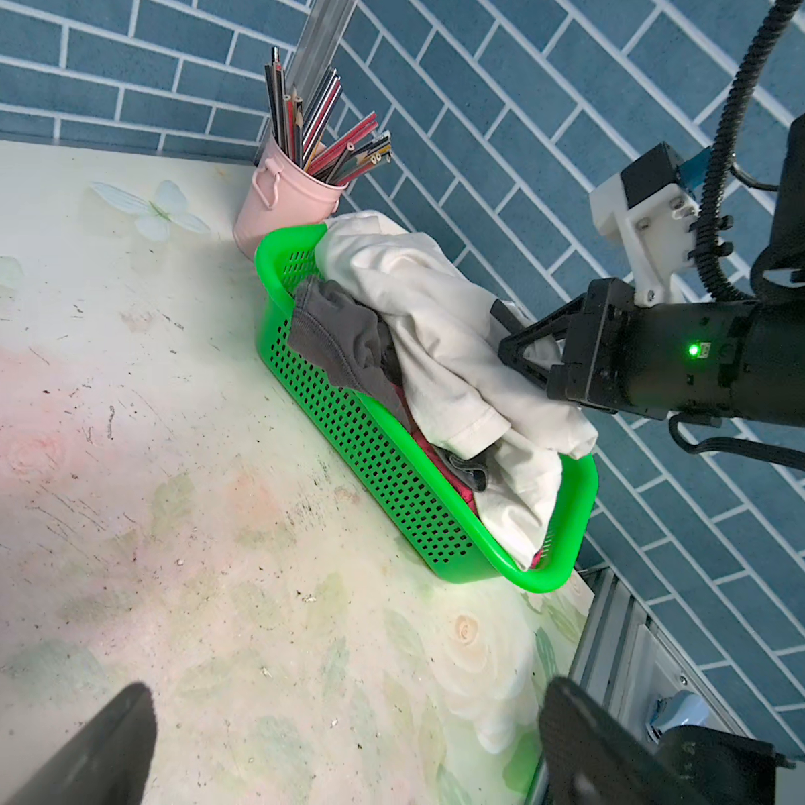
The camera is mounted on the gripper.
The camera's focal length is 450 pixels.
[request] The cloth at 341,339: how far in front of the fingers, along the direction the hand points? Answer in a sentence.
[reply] Looking down the gripper's axis, the fingertips are behind the cloth at 341,339 by 272 mm.
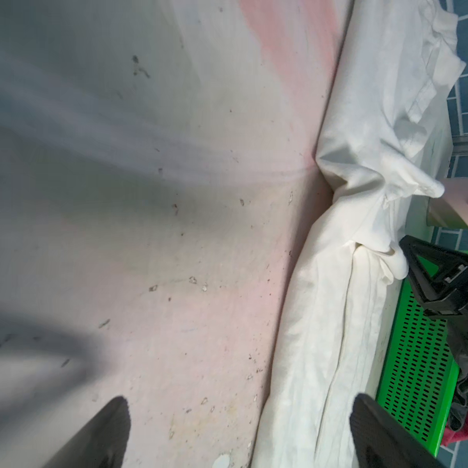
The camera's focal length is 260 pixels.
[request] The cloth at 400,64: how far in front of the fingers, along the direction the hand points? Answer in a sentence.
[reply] Looking down the gripper's axis, the fingertips are behind the cloth at 400,64 by 223 mm.
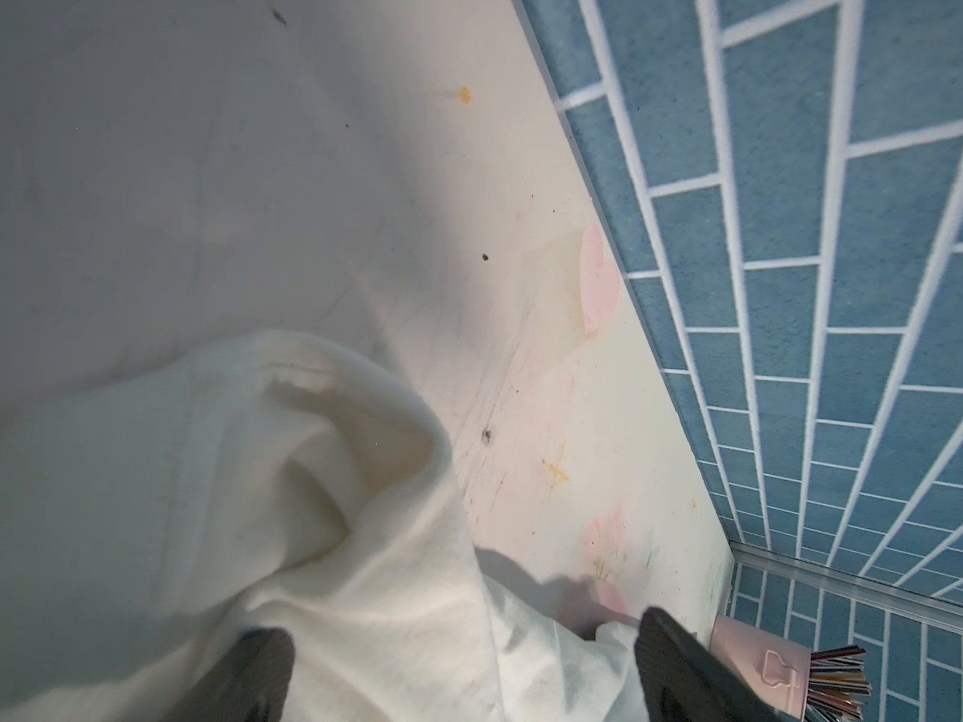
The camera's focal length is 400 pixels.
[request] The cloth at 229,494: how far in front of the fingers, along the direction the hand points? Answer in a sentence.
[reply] Looking down the gripper's axis, the fingertips are behind the cloth at 229,494 by 7 mm.
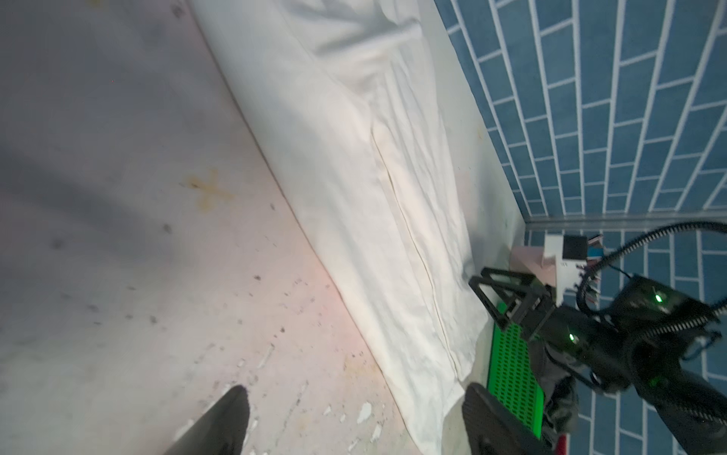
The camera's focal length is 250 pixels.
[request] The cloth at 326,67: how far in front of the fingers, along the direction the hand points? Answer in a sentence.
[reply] Looking down the gripper's axis, the fingertips are behind the cloth at 326,67 by 174 mm.
